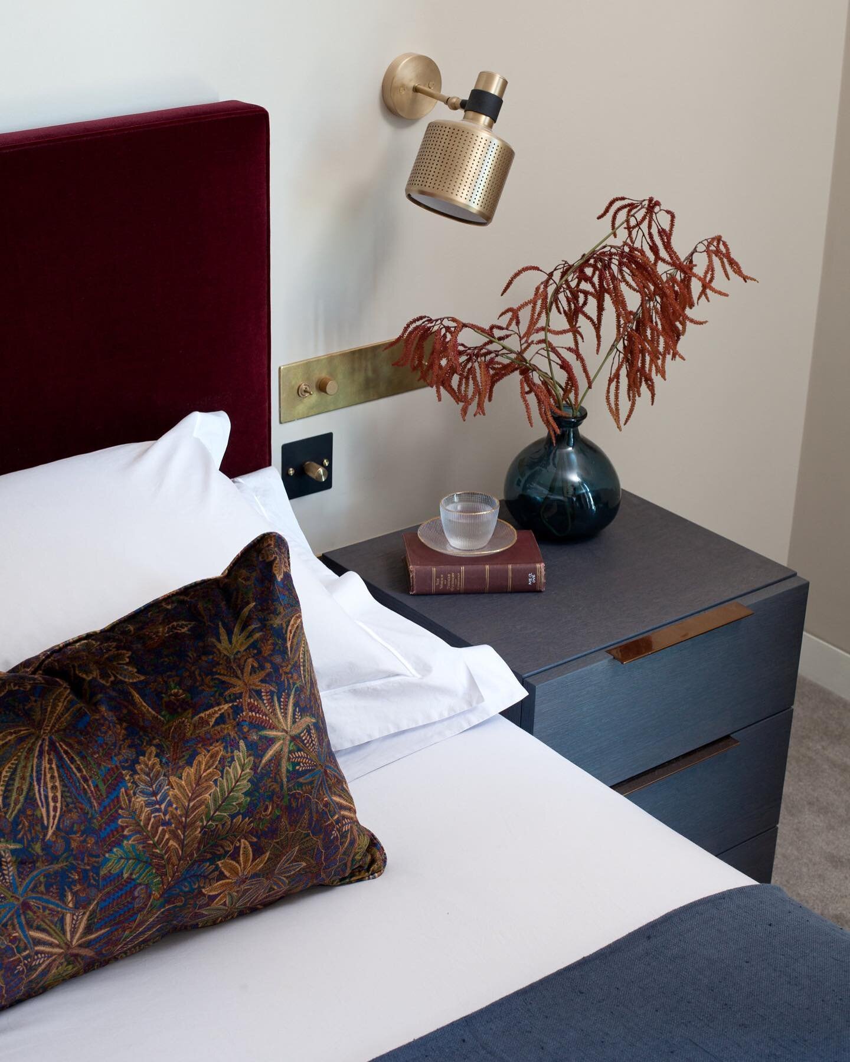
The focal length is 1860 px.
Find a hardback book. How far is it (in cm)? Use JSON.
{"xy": [475, 568], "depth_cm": 252.2}
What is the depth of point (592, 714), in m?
2.449
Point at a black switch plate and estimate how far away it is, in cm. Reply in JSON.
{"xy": [301, 459], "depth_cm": 267.0}
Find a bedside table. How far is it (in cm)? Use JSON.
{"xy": [642, 666], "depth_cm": 246.8}
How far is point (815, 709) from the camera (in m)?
3.346
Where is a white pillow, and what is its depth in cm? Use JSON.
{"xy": [424, 655], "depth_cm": 227.9}
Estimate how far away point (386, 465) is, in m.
2.777
